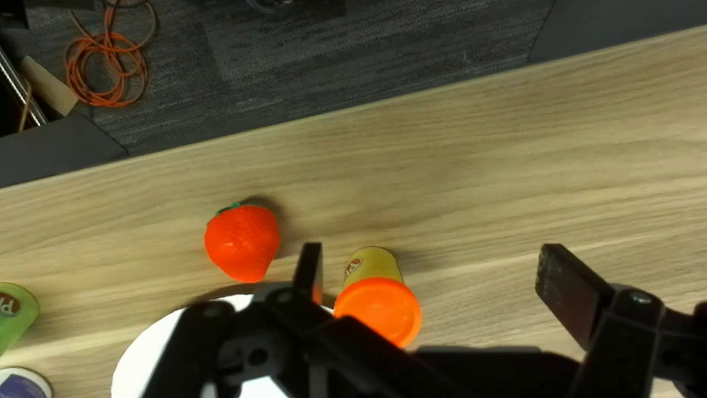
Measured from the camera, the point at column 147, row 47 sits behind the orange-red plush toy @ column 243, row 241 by 102 cm.
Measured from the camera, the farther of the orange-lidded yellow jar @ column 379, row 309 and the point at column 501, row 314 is the point at column 501, row 314.
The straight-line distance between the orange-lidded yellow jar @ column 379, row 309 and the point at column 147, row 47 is 133 cm.
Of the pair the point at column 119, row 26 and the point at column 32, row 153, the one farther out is the point at column 119, row 26.
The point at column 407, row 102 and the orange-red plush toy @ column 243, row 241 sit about 13 cm from each other.
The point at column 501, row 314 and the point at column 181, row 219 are 24 cm apart.
